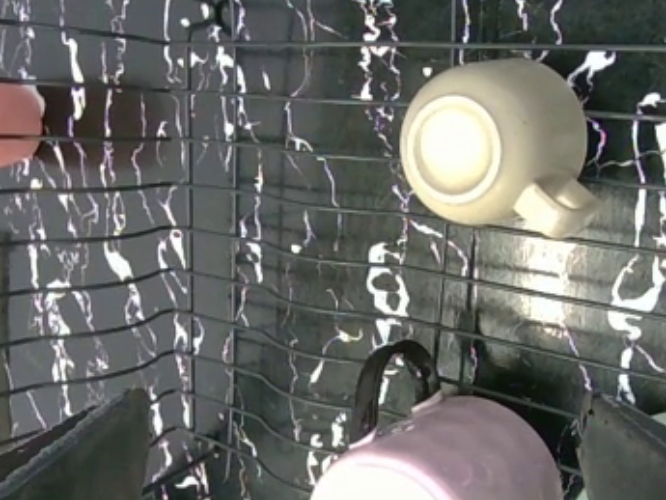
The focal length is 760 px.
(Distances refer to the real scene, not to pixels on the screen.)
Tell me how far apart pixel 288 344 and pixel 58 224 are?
0.221m

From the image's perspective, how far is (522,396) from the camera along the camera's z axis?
0.367 meters

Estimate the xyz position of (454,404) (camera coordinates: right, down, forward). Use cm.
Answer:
(5.7, 7.2, 34.5)

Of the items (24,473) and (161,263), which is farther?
(161,263)

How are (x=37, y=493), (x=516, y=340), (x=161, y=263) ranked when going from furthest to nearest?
(x=161, y=263) → (x=516, y=340) → (x=37, y=493)

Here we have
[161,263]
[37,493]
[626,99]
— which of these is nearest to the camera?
[37,493]

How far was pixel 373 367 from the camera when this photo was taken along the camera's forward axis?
0.332 meters

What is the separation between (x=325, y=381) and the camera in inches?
17.26

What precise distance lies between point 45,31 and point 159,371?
0.248 m

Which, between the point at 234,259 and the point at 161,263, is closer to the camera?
the point at 234,259

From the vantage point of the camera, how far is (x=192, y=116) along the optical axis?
1.551 ft

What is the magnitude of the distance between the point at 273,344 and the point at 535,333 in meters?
0.168

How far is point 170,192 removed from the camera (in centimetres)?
49.3

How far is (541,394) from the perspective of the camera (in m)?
0.361

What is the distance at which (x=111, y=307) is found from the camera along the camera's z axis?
544mm

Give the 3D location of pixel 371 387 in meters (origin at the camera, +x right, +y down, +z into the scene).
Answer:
(0.017, 0.060, 0.325)

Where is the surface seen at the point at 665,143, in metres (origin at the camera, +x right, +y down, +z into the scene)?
(0.140, -0.044, 0.316)

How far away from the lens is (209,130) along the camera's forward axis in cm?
46.6

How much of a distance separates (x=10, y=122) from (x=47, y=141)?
0.104 ft

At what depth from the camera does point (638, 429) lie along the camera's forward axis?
4.61 inches

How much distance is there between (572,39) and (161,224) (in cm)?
28.4

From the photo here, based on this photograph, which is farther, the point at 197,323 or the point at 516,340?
the point at 197,323

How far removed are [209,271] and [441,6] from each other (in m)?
0.215
